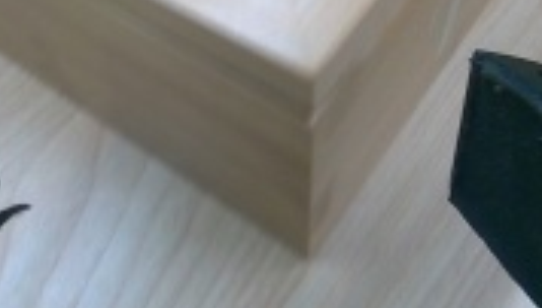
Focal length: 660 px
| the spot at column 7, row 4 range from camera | 17cm. |
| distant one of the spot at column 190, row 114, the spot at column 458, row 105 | The spot at column 458, row 105. |
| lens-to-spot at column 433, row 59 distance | 19cm. |
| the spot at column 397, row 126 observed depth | 19cm. |
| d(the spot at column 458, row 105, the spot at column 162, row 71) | 10cm. |
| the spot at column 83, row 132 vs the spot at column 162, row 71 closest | The spot at column 162, row 71. |
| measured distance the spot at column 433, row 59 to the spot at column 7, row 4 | 12cm. |
